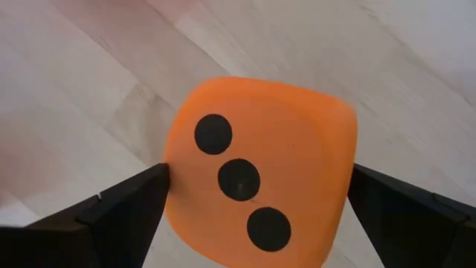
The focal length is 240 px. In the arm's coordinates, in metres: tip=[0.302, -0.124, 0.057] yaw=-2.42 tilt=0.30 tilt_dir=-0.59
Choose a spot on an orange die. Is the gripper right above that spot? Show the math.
Orange die: pixel (260, 148)
Where the gripper would land: (260, 174)
Gap right in the picture ≈ 0.000 m
Gap up in the picture ≈ 0.013 m
Picture right, in the arm's axes = (cos(yaw), sin(yaw)) = (cos(-2.42), sin(-2.42)) = (-0.751, -0.661)
Picture up, in the arm's axes = (-sin(yaw), cos(yaw)) = (0.661, -0.751)
Move = gap right · picture right + gap up · picture up = 0.000 · (-0.751, -0.661) + 0.013 · (0.661, -0.751) = (0.009, -0.010) m
Target = tip + move = (0.302, -0.124) + (0.009, -0.010) = (0.311, -0.134) m
Length of the move = √(0.009² + (-0.010)²) = 0.013 m
Lined up (within 0.02 m)? 0.013 < 0.02, so yes
